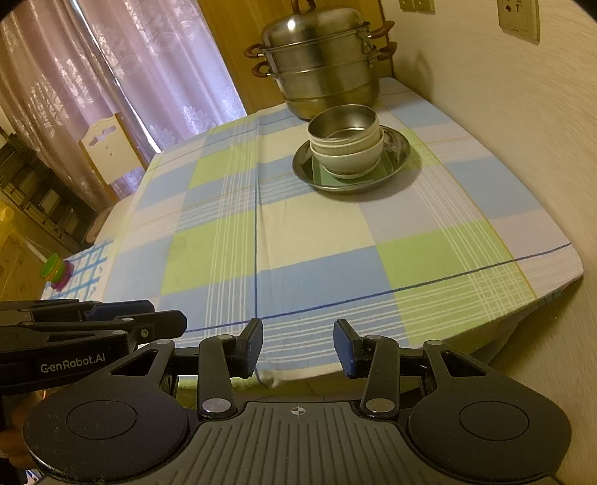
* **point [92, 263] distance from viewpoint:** 109 cm
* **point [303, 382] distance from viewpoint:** 29 cm
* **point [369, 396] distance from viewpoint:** 6 cm
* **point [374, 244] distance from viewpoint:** 37 cm
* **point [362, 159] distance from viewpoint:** 41 cm
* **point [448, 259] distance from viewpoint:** 32 cm
